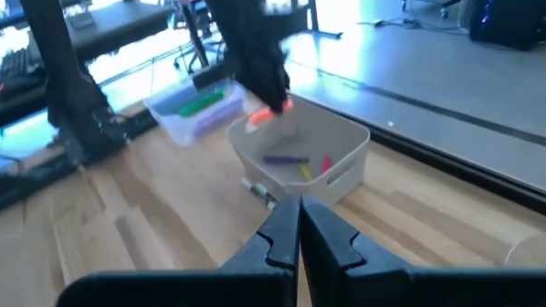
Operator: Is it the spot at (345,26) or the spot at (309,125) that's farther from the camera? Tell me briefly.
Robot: the spot at (345,26)
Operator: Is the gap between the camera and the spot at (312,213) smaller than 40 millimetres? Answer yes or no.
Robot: no
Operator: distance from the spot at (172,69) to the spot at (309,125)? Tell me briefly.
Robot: Approximately 3242 millimetres.
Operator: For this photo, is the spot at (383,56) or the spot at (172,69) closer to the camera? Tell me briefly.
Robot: Going with the spot at (383,56).
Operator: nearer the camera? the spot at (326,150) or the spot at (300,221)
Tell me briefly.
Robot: Should be the spot at (300,221).
